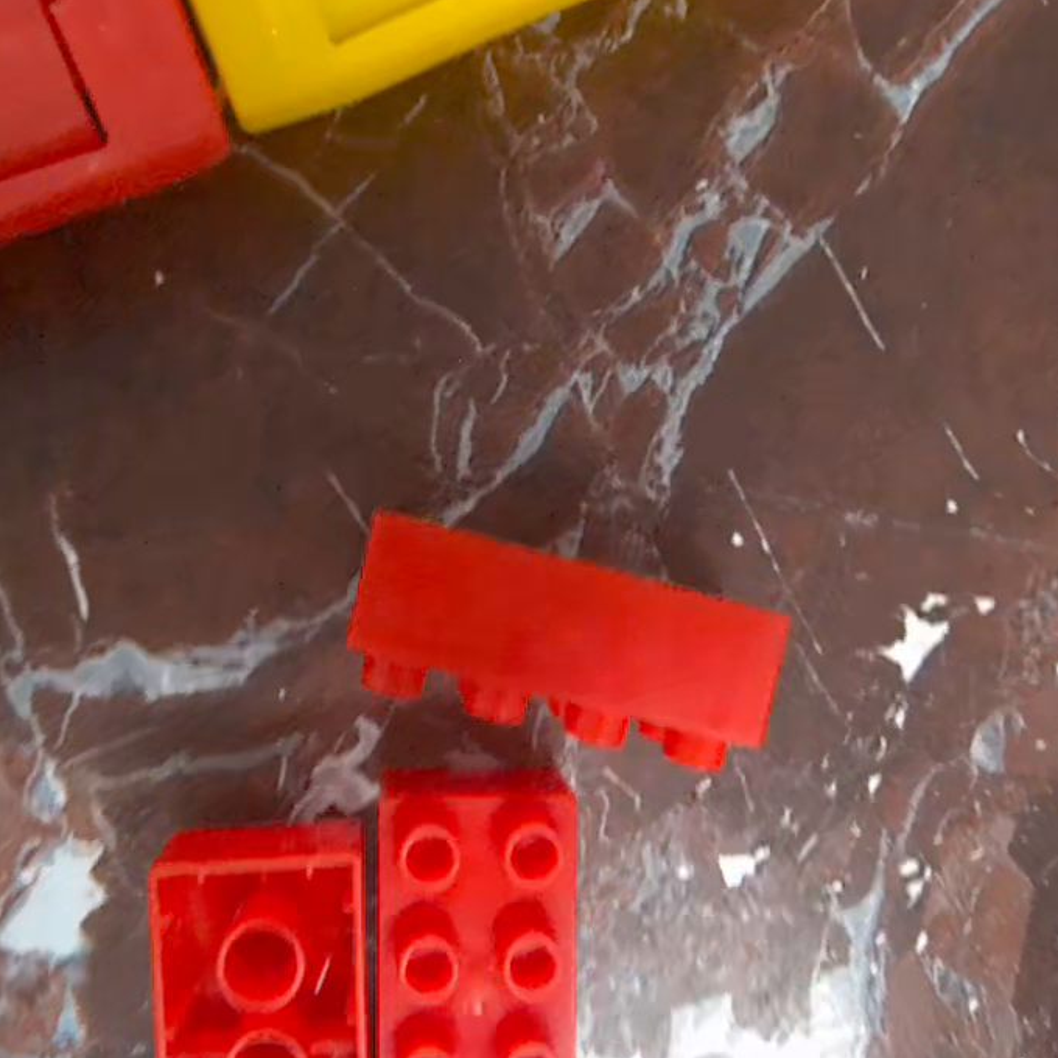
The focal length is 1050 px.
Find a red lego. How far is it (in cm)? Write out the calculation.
Position in the image: (626, 648)
Edge pixels: (360, 597), (772, 700)
Size in the image = sqrt((772 - 360)^2 + (700 - 597)^2) = 425 px
Real size: about 6.3 cm
Distance from the camera = focal length * real size / size in the image = 1050 * 6.3 / 425 = 15.6 cm
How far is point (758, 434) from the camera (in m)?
0.187
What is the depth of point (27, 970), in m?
0.177
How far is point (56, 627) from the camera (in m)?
0.176
